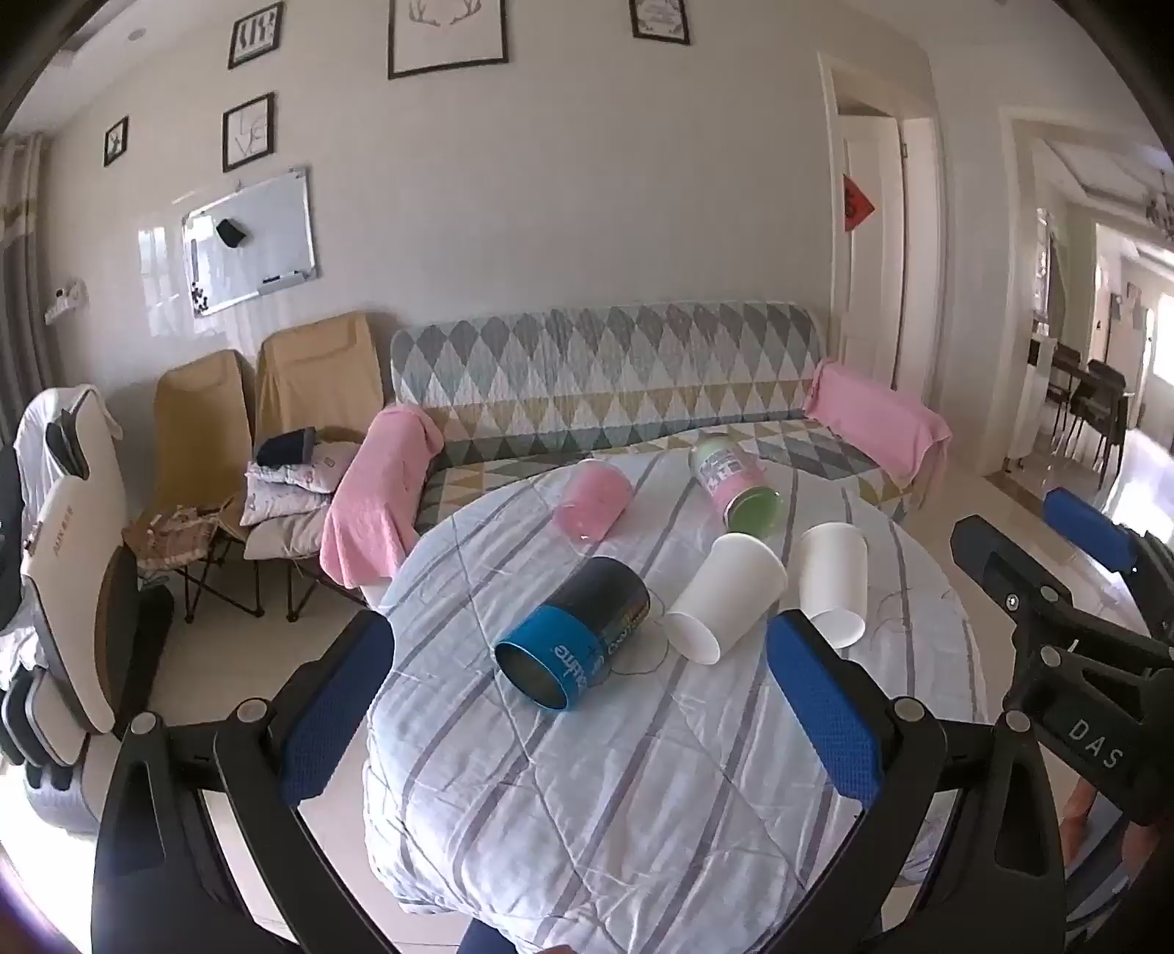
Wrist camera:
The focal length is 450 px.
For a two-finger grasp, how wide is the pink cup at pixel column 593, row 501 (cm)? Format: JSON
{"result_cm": 6.2}
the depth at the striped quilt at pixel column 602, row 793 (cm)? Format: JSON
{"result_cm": 22.6}
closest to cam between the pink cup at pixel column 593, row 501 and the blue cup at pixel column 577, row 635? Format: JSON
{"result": "blue cup"}
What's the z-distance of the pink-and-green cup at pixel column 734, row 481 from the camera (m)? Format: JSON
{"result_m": 0.426}
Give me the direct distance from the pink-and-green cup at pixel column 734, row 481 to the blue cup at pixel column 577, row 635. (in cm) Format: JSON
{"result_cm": 23.6}
